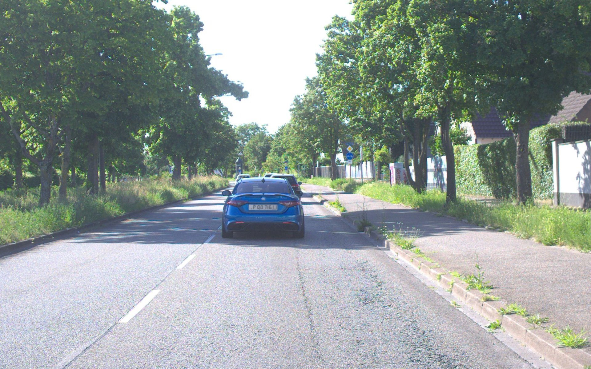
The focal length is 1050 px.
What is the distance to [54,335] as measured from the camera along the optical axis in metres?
10.1

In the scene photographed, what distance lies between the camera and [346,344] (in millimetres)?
9801

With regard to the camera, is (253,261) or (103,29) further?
(103,29)

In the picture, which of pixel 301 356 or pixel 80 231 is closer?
pixel 301 356

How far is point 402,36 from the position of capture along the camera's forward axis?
26930 millimetres

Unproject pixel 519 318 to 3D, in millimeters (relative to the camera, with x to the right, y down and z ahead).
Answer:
(2219, 1341, 10349)

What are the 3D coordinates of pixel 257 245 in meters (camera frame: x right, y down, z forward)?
(-0.79, 1.41, 23.11)

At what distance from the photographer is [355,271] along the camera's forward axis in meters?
17.0

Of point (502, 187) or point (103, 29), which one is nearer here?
point (103, 29)

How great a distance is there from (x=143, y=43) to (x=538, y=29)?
12907 millimetres

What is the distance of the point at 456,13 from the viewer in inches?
1004

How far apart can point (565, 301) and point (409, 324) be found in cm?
174

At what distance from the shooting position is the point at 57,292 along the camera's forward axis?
1416 centimetres

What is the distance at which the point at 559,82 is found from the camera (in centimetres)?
2543

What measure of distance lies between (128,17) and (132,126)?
11381 mm

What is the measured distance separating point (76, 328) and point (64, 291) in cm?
361

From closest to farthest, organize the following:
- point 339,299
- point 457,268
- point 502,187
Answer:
1. point 339,299
2. point 457,268
3. point 502,187

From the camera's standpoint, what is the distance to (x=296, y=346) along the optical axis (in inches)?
380

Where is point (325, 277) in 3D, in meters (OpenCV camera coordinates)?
(0.48, 1.47, 16.08)

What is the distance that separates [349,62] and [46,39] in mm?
15157

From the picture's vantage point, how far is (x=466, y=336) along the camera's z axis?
10.3m

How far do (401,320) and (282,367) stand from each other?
3205 millimetres

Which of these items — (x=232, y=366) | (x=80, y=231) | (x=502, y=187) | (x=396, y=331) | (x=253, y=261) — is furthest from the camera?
(x=502, y=187)
